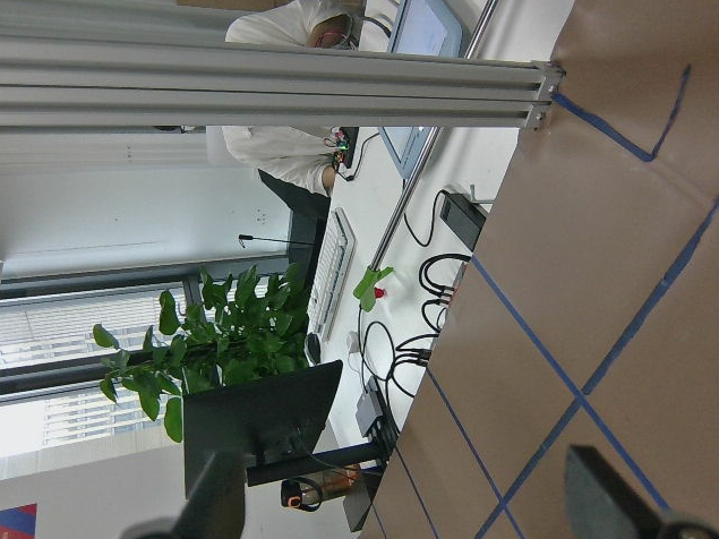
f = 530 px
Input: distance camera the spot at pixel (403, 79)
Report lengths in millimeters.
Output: 476 mm.
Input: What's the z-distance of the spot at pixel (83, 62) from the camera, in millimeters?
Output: 379 mm.
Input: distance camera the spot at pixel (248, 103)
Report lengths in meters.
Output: 0.438 m.
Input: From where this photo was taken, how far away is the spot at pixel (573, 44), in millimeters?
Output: 522 mm.
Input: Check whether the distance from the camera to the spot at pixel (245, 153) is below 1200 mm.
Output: No.
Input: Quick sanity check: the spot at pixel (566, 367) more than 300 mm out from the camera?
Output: Yes.
